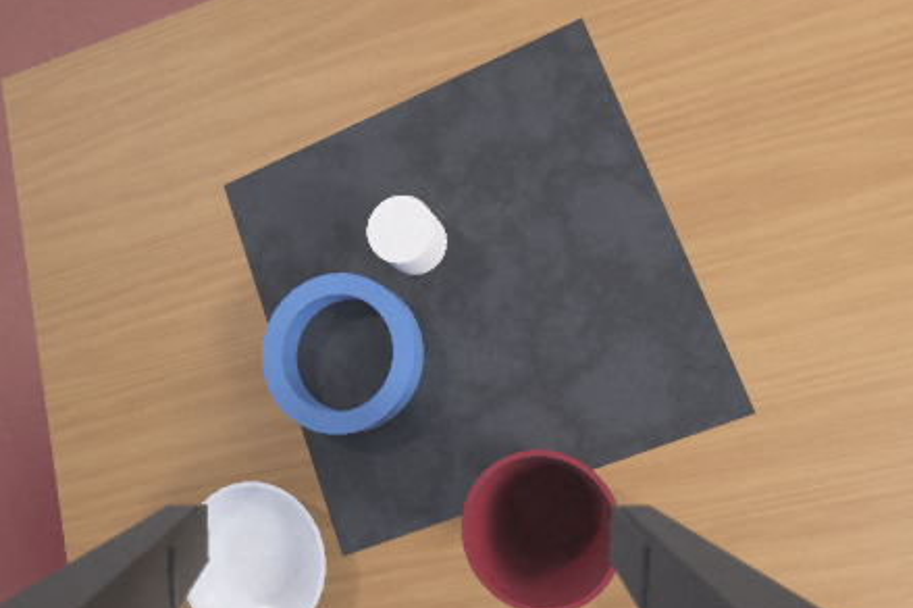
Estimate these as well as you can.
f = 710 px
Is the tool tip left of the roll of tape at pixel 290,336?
no

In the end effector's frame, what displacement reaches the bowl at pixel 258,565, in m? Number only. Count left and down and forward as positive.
+0.103, +0.167, +0.332

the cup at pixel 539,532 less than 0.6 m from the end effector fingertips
yes

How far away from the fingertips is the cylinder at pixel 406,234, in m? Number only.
0.325

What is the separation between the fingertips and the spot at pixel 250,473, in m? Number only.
0.385

